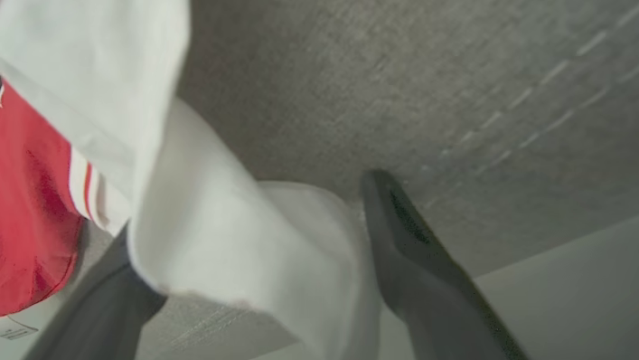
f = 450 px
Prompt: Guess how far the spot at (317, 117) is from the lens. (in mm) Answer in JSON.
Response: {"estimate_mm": 101}

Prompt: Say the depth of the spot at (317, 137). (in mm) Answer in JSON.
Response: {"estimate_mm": 104}

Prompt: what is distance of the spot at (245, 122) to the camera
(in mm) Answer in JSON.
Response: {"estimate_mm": 112}

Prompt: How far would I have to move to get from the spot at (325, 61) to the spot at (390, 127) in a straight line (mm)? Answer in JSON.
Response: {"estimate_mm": 20}

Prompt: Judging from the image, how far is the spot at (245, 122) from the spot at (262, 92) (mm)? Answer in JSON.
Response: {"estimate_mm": 12}

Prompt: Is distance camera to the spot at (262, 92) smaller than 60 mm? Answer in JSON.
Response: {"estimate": false}

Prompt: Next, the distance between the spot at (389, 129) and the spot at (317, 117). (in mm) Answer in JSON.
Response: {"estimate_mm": 16}

